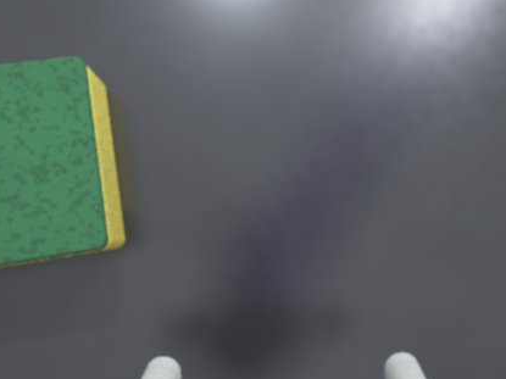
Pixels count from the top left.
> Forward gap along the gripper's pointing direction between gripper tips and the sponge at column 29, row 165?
approximately 2.9 cm
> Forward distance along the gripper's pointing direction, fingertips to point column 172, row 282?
approximately 4.9 cm
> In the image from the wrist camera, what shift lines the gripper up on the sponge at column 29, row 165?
left by 8.6 cm; up by 6.1 cm
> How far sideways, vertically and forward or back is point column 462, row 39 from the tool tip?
right by 8.4 cm; up by 11.0 cm; forward by 9.1 cm
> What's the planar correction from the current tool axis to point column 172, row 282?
left by 4.5 cm; up by 1.0 cm
